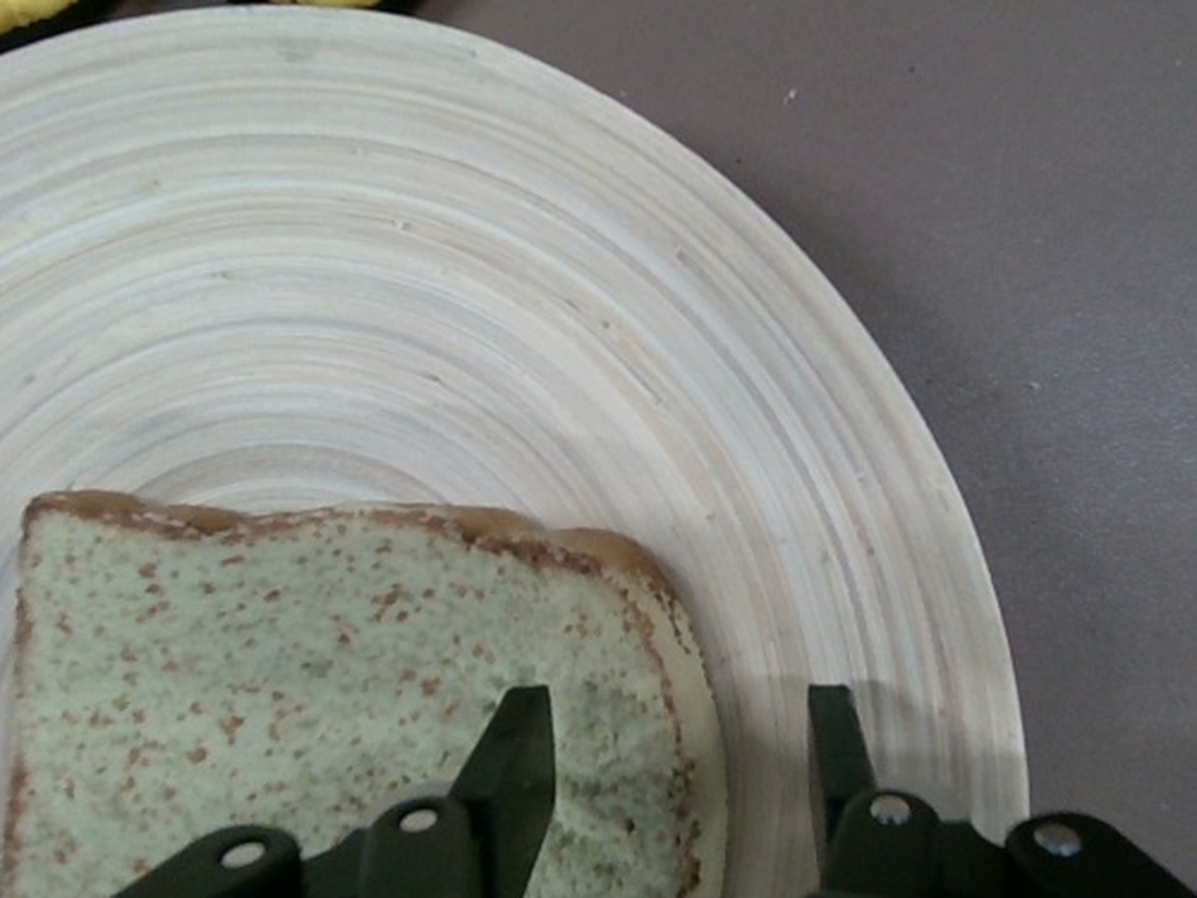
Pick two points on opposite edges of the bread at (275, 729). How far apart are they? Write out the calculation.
Actual size: about 13.9 cm
Edges: (17, 727), (718, 733)
Size in pixels = sqrt((718 - 17)^2 + (733 - 727)^2) = 701 px
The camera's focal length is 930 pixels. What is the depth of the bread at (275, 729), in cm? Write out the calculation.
Distance from the camera = focal length * actual size / size in pixels = 930 * 13.9 / 701 = 18.4 cm
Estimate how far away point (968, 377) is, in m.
0.199
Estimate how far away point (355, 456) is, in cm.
19.5
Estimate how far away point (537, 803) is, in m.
0.148
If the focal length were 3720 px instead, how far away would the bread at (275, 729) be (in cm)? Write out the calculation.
Distance from the camera = focal length * actual size / size in pixels = 3720 * 13.9 / 701 = 73.8 cm
